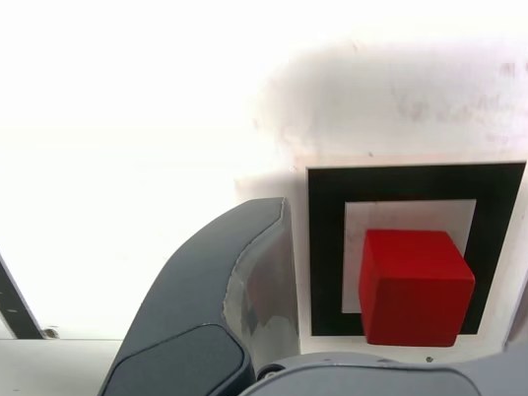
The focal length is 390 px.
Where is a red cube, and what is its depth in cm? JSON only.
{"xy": [414, 285], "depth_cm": 16.0}
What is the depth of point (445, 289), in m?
0.16
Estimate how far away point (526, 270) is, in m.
0.20
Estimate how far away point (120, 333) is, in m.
0.24
